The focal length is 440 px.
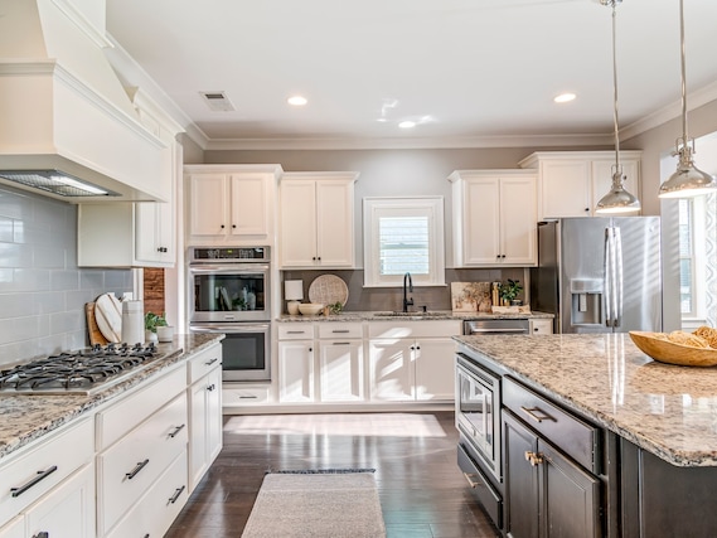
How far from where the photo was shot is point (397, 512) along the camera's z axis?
98.3 inches

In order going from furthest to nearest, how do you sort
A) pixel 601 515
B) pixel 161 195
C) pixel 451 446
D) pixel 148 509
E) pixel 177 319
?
pixel 177 319 → pixel 451 446 → pixel 161 195 → pixel 148 509 → pixel 601 515

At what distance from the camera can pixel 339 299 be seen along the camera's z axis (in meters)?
4.73

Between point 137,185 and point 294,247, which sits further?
point 294,247

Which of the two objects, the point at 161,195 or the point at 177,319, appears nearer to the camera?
the point at 161,195

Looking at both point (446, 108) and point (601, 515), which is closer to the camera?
point (601, 515)

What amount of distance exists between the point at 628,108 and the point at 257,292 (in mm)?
3771

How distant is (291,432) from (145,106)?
2673 mm

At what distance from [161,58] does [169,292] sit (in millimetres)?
2009

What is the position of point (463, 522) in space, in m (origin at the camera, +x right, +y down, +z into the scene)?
(0.56, 1.36, 2.40)

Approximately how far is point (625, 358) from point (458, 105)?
8.50ft

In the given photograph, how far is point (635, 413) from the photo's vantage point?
49.5 inches

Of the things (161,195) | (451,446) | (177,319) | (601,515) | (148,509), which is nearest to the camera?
(601,515)

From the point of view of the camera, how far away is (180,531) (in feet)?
7.50

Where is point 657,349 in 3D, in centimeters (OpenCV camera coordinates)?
(126, 34, 192)

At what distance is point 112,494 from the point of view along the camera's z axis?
5.25ft

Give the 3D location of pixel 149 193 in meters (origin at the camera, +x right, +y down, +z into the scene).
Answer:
(-1.07, -0.39, 2.21)

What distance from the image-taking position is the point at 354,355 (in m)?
4.17

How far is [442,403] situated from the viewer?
4277 mm

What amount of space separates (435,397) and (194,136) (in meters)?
3.44

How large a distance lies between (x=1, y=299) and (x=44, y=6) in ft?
3.94

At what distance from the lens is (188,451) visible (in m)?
2.43

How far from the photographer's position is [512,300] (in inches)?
182
